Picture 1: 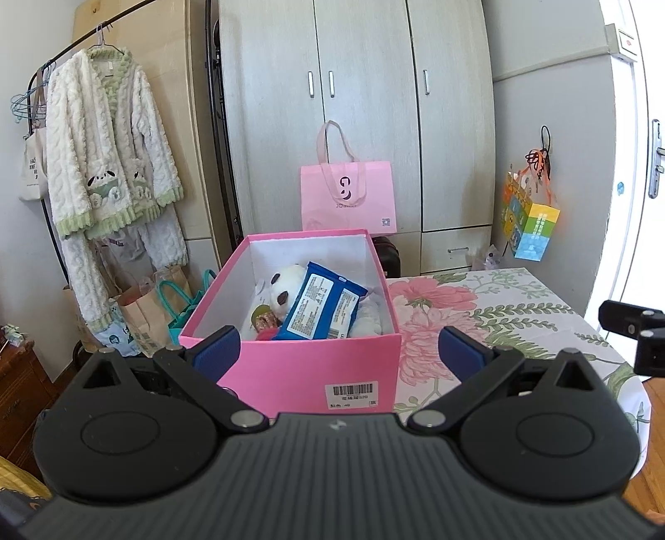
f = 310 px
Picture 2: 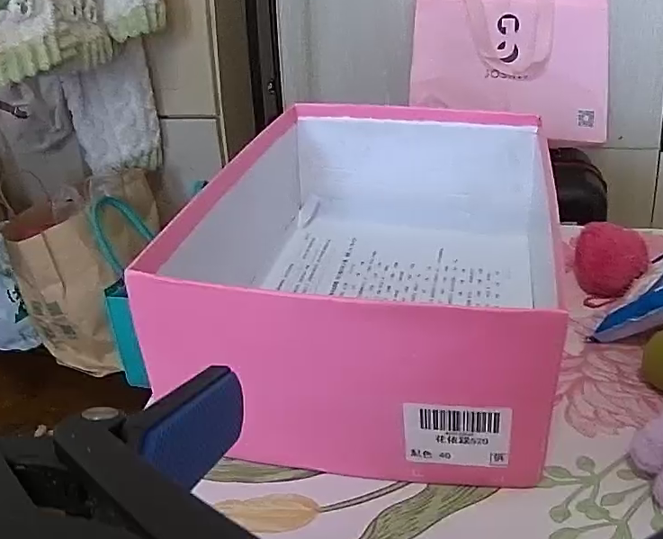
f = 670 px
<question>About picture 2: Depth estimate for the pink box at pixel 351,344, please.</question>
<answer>28.9 cm.</answer>
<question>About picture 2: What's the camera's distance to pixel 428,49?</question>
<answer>100.5 cm.</answer>
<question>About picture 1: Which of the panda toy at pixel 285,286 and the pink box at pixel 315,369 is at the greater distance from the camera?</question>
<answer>The panda toy.</answer>
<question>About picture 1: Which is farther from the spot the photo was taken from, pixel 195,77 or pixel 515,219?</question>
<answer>Pixel 195,77.</answer>
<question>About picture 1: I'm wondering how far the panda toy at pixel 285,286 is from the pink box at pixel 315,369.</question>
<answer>14.4 cm.</answer>
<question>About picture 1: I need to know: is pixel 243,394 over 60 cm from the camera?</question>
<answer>Nope.</answer>
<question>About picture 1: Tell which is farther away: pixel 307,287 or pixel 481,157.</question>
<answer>Pixel 481,157.</answer>
